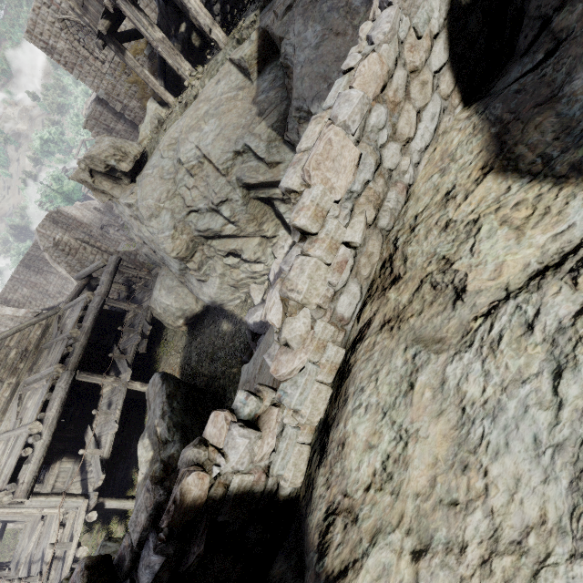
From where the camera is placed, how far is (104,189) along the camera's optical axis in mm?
13055

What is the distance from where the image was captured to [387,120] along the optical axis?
1.54 m

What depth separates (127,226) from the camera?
56.1ft

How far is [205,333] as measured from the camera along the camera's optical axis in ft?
46.5

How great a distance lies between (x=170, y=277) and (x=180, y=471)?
597 inches

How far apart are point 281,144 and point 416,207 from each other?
7197 millimetres

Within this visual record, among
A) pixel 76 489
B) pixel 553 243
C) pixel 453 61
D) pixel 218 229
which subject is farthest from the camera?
pixel 76 489

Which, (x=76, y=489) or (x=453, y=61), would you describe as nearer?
(x=453, y=61)

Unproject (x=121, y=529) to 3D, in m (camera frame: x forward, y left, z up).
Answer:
(13.19, 7.69, -10.78)

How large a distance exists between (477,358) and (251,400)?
105 centimetres

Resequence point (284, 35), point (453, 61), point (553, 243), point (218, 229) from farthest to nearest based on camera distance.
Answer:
point (218, 229) → point (284, 35) → point (453, 61) → point (553, 243)

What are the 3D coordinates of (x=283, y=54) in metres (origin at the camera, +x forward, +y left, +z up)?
(6.96, 0.19, 5.67)

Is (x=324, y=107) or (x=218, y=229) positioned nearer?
(x=324, y=107)

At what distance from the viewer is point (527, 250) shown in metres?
1.21

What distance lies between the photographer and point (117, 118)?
25500 mm

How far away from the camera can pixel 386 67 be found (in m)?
1.47

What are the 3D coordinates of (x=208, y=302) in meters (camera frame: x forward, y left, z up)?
(12.72, 3.64, -0.50)

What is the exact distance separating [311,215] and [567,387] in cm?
111

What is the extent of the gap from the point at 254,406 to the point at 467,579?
1.02 meters

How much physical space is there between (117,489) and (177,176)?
14.3m

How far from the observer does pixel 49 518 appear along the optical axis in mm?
12594

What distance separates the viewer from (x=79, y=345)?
528 inches
